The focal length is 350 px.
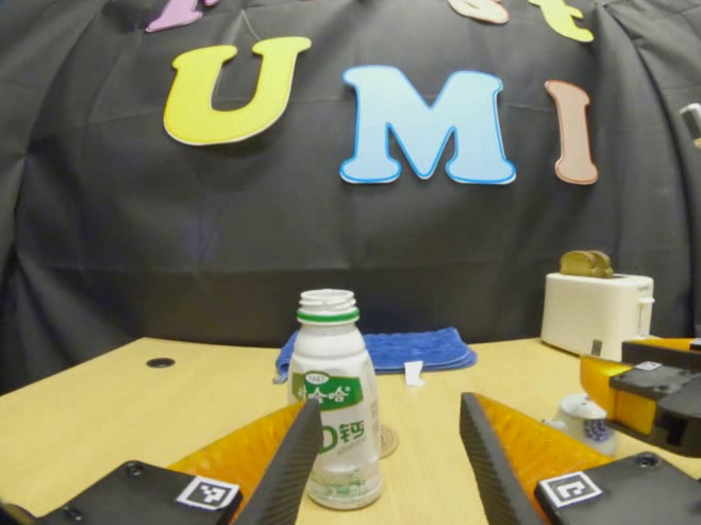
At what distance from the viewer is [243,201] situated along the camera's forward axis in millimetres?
628

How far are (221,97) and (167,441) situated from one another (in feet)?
2.300

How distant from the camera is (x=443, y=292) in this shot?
2.061 ft

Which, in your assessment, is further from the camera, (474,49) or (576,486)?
(474,49)

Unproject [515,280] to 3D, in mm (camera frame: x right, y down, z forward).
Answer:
(324, 41, 616)

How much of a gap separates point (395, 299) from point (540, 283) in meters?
0.304

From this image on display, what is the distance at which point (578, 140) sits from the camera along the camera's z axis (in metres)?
0.598

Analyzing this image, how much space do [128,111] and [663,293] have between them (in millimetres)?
1423

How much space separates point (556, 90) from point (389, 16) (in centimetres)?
44.5

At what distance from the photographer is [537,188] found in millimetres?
609

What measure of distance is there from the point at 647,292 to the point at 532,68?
0.619m

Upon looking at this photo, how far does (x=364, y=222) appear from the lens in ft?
2.050

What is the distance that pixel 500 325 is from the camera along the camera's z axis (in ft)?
2.044

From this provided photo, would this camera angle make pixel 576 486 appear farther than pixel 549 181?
No

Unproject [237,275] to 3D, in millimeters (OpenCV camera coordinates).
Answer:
(-220, 30, 638)

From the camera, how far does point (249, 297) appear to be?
64.0cm

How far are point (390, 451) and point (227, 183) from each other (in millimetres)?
587

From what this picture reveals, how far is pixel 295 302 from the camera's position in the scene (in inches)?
25.12

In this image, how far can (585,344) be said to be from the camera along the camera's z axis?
48.0cm

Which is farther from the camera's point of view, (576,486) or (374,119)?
(374,119)

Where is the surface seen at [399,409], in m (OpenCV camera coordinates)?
(0.058, 0.214, 0.394)
